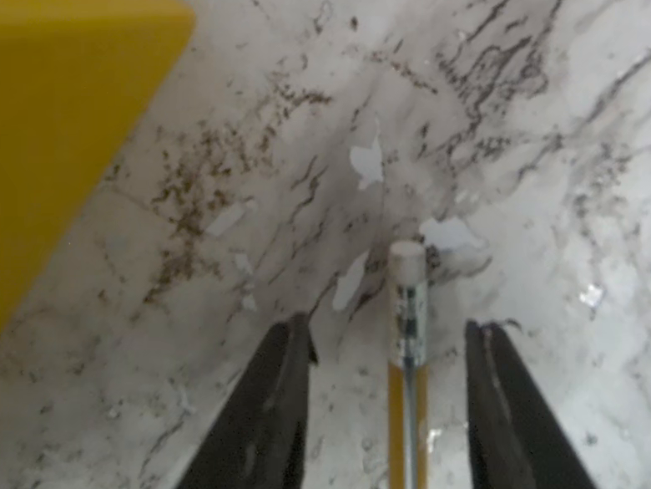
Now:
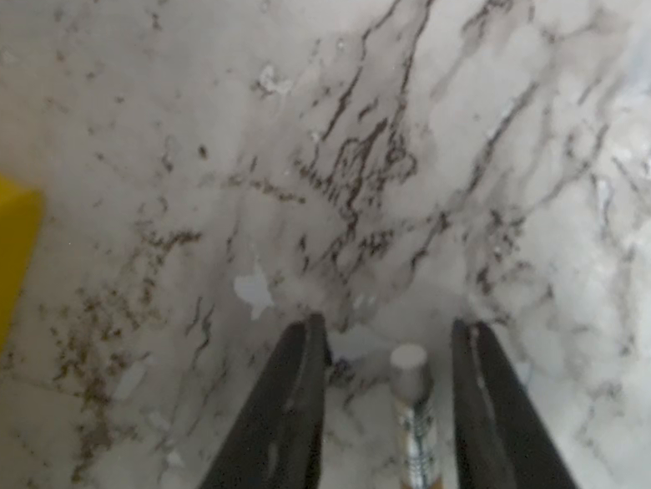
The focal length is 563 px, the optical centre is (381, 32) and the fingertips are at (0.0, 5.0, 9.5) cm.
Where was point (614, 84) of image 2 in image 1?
out of view
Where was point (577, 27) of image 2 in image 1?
out of view
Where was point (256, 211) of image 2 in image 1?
[389, 90]
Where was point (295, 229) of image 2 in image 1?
[421, 116]
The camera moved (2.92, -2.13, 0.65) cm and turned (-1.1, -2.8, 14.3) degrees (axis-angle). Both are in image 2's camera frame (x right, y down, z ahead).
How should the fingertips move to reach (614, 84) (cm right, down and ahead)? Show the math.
In image 1: out of view, so can't triangulate
Depth ~ 8.8 cm
Right of the camera = (x - centre x) * depth / focal length = (614 - 381) * 8.8 / 563 = 3.6 cm
Down from the camera = (y - centre y) * depth / focal length = (84 - 32) * 8.8 / 563 = 0.8 cm
From the fingertips = (right, down, depth) - fingertips = (3.6, 0.8, 8.8) - (0.0, 5.0, 9.5) = (3.6, -4.2, -0.7) cm
Between the fingers? no
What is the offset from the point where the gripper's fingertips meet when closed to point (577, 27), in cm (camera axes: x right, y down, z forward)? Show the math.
In image 1: out of view, so can't triangulate
Depth ~ 8.7 cm
Right of the camera = (x - centre x) * depth / focal length = (577 - 381) * 8.7 / 563 = 3.0 cm
Down from the camera = (y - centre y) * depth / focal length = (27 - 32) * 8.7 / 563 = -0.1 cm
From the fingertips = (right, down, depth) - fingertips = (3.0, -0.1, 8.7) - (0.0, 5.0, 9.5) = (3.0, -5.1, -0.8) cm
Between the fingers? no
